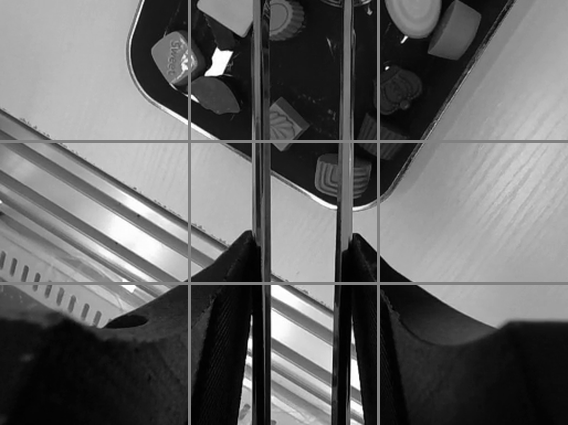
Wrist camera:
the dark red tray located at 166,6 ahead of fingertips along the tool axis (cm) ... 15.1
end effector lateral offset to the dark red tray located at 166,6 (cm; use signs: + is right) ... -7.8
